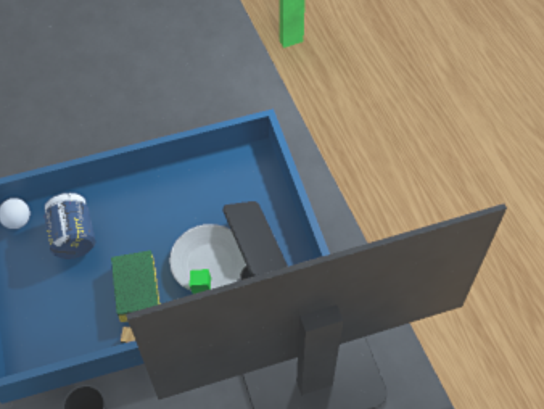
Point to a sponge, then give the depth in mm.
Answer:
[134, 282], 1447 mm

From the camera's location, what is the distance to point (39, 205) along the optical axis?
1.57 metres

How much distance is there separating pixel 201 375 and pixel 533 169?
1.65m

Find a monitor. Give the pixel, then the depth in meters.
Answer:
(313, 322), 1.151 meters

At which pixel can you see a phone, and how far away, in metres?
(255, 237), 1.489 metres

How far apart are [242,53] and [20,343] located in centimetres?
75.9

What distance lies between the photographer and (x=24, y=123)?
167.9 centimetres

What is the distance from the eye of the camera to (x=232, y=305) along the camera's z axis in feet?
3.48

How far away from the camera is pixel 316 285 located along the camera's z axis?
3.583 ft

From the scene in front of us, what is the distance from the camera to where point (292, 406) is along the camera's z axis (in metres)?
1.37

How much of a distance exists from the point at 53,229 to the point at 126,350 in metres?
0.27

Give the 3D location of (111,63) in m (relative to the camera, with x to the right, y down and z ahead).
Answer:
(-0.345, -0.304, 1.759)

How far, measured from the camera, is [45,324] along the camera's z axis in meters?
1.45

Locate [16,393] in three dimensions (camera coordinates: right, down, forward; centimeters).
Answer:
(-42.2, 31.3, 136.1)

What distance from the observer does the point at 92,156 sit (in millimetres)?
1543

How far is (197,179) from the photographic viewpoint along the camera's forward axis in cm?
160.1
